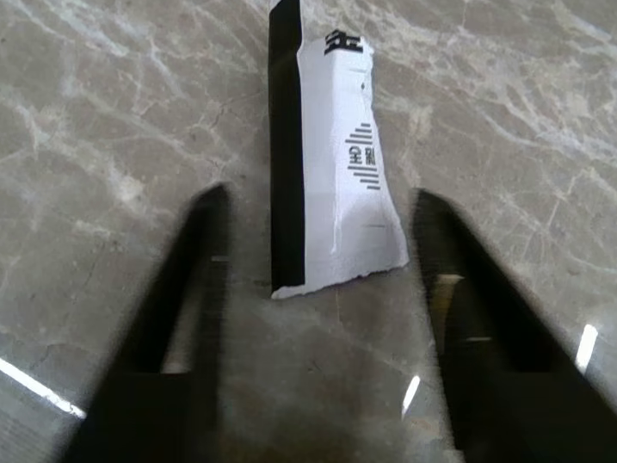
Q: Estimate how far the point at (x=209, y=202) lies from the black-and-white wrapper seen at (x=326, y=163) in the physical scene. (Unit: cm) Roughly is fine.
A: approx 3 centimetres
Q: Estimate how far the point at (x=141, y=414) lies from the point at (x=42, y=157) in the physical scene. (Unit: cm) Roughly is fine.
A: approx 7 centimetres
Q: Estimate how far the point at (x=273, y=27) lies from the point at (x=27, y=52) in the physical scene. (Unit: cm) Roughly is fine.
A: approx 6 centimetres
Q: Estimate how far the point at (x=381, y=246) lies from the point at (x=572, y=293) in the physical scene. (Unit: cm) Roughly is fine.
A: approx 5 centimetres
